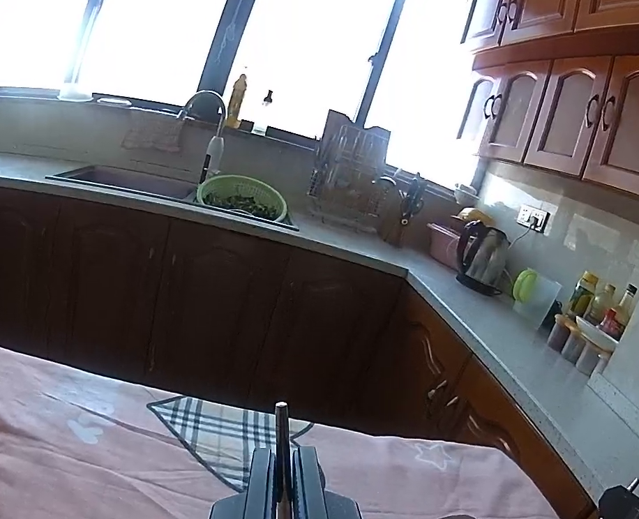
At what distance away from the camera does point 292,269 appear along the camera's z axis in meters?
1.261

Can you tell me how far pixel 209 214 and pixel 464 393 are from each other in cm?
80.3

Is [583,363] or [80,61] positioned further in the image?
[80,61]

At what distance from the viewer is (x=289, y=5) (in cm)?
169.7

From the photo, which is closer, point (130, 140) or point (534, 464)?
point (534, 464)

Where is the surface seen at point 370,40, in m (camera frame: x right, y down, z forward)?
(0.247, -1.014, 1.798)

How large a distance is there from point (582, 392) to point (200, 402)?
804 mm

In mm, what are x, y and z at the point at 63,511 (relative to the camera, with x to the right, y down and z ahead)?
(-195, 184, 245)

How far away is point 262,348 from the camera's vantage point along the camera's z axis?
1.312 metres

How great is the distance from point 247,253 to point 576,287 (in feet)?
3.380

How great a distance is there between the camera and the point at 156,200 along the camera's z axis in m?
1.160

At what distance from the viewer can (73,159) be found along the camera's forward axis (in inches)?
60.73

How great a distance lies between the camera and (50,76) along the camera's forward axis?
1569 mm

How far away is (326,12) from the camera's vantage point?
1.732 m

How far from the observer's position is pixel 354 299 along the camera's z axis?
4.319 feet

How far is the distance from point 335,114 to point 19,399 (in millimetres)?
1492

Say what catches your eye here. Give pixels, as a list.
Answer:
- thin utensil [280, 426]
